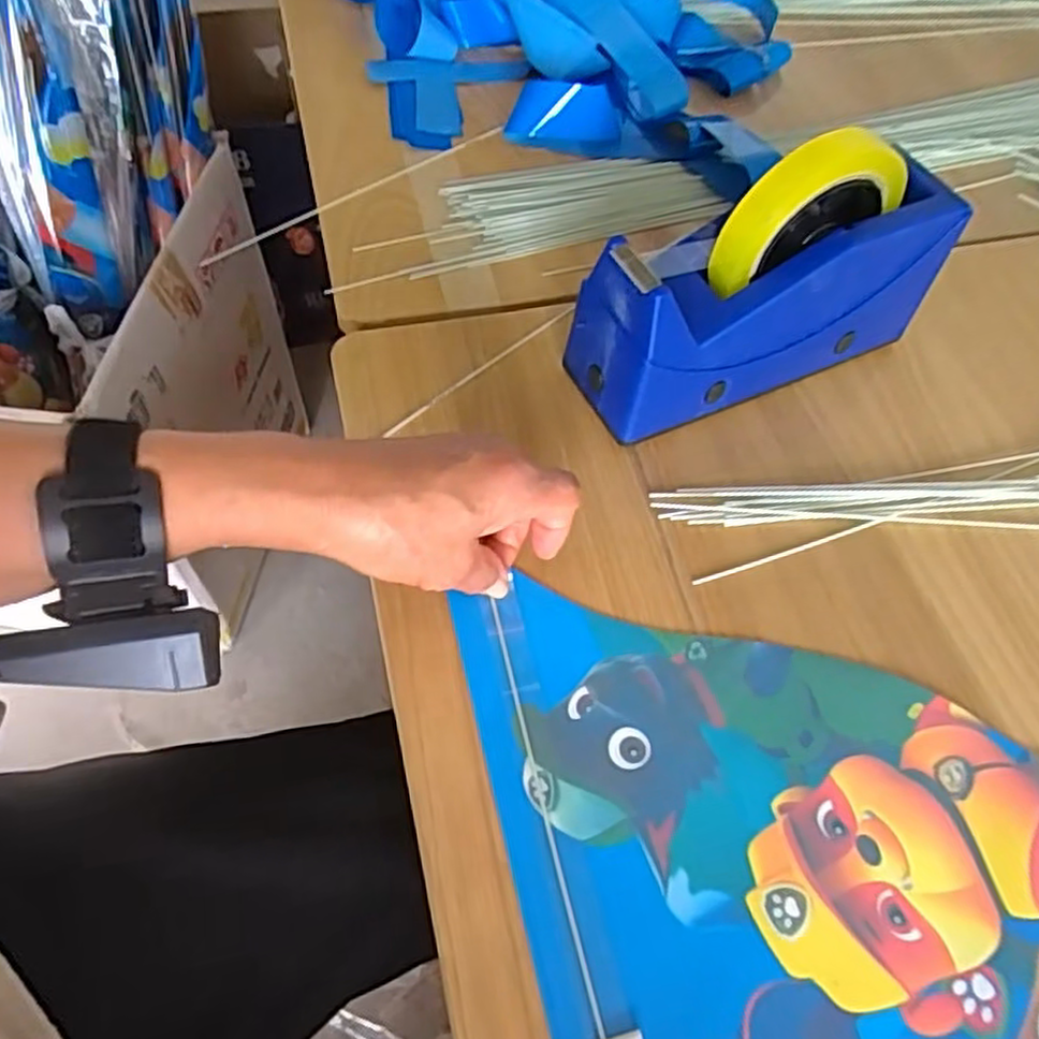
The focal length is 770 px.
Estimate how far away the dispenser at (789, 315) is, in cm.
40.6
